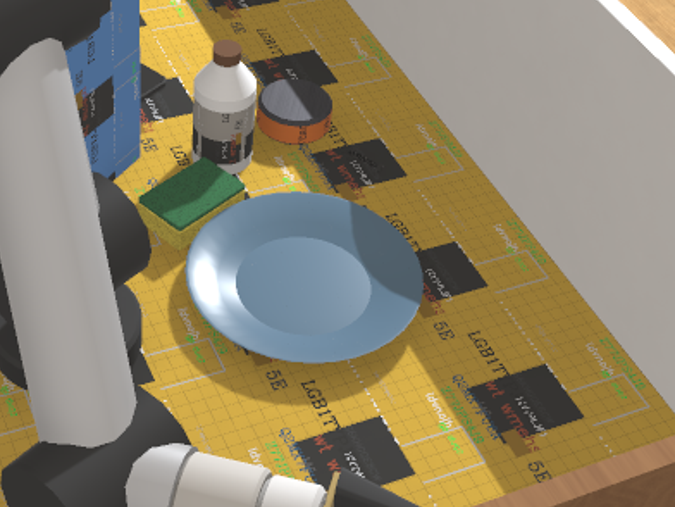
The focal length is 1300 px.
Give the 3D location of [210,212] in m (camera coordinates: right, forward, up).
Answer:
(-0.130, 1.335, 0.041)

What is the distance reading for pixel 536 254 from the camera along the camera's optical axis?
137.8cm

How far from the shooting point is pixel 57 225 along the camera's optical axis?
98.8cm

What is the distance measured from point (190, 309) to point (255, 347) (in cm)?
9.2

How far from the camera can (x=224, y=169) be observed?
1412 millimetres

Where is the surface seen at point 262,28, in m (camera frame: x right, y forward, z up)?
(-0.094, 1.621, 0.281)

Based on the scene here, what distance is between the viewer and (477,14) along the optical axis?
1.487 m

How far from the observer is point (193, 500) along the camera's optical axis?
3.271ft

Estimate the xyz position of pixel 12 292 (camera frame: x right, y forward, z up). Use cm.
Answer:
(-25.1, 100.5, -3.0)

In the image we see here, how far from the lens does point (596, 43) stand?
1293mm

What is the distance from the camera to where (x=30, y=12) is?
964mm

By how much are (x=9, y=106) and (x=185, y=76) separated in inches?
22.61

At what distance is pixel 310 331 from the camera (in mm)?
1263

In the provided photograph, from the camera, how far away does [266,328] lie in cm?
125.7

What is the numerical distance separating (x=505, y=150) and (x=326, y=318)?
35.6 cm
